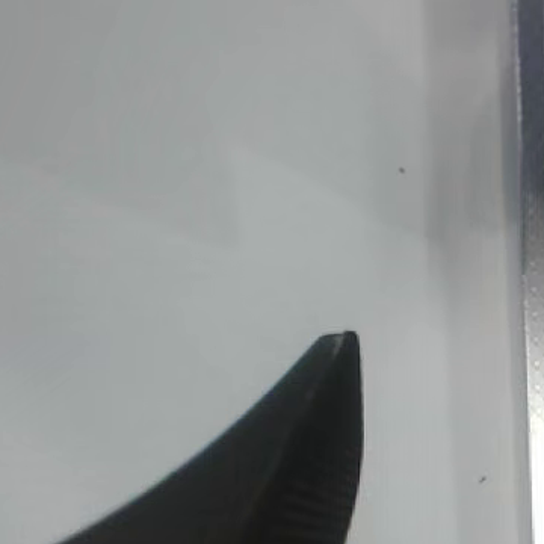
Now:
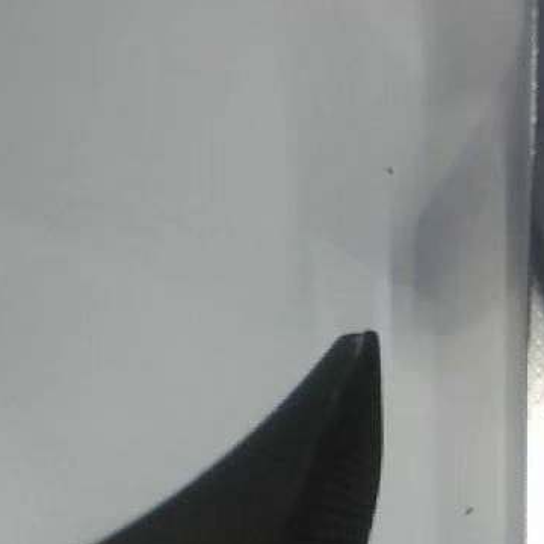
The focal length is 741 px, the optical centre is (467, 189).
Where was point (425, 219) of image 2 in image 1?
[432, 210]
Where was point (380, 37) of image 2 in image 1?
[388, 54]
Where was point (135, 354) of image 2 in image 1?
[188, 336]
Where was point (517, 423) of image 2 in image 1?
[521, 392]
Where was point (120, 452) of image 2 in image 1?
[175, 425]
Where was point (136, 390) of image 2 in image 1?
[189, 369]
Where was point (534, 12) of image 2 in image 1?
[517, 28]
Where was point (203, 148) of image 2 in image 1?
[242, 155]
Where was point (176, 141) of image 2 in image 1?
[220, 149]
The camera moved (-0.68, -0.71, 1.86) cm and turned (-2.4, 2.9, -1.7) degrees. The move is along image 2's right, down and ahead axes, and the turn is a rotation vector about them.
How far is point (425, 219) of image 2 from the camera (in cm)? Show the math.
Match in image 1: (432, 210)
Lens distortion: small
With the camera's turn undone = (432, 210) rotated by (2.4, -2.9, 1.7) degrees = (394, 177)
Parallax in y = 177 − 219 = -42 px
Pixels from centre = 177 − 189 = -12 px
Depth = (focal length × move down − pixels from centre × move ahead) ÷ parallax = (741 × (-0.71) − (-12) × 1.86) ÷ (-42) = (-526.11 − (-22.32)) ÷ (-42) = -503.79 ÷ (-42) = 12.0 cm
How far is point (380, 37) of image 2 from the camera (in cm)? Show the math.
Match in image 1: (388, 54)
Lens distortion: small
With the camera's turn undone = (388, 54) rotated by (2.4, -2.9, 1.7) degrees = (354, 18)
Parallax in x = 354 − 380 = -26 px
Pixels from centre = 354 − 467 = -113 px
Depth = (focal length × move right − pixels from centre × move ahead) ÷ parallax = (741 × (-0.68) − (-113) × 1.86) ÷ (-26) = (-503.88 − (-210.18)) ÷ (-26) = -293.7 ÷ (-26) = 11.3 cm
